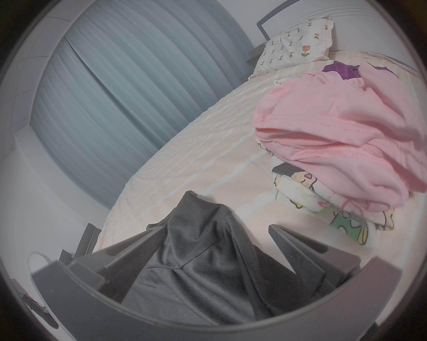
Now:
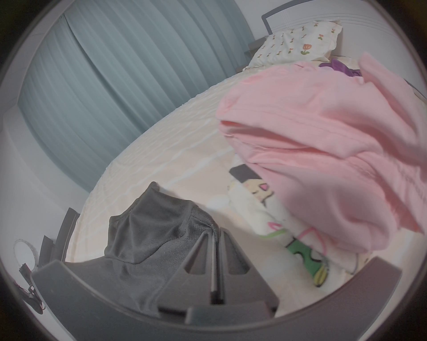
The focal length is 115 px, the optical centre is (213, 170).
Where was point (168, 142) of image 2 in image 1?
[194, 154]
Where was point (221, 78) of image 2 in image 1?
[228, 89]
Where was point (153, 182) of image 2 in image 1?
[188, 191]
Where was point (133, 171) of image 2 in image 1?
[161, 184]
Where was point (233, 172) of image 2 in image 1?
[277, 170]
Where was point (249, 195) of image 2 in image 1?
[297, 185]
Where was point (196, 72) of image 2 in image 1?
[204, 87]
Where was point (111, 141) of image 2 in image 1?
[128, 158]
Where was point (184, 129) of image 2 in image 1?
[207, 140]
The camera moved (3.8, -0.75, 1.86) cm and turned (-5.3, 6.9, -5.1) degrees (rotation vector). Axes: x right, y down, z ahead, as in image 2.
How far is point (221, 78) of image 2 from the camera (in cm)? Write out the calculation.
Same point in image 1: (228, 89)
Lens distortion: too large to triangulate
Estimated depth ~ 102.2 cm
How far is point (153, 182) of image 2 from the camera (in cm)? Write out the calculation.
Same point in image 1: (188, 191)
Lens distortion: too large to triangulate
Estimated depth ~ 20.5 cm
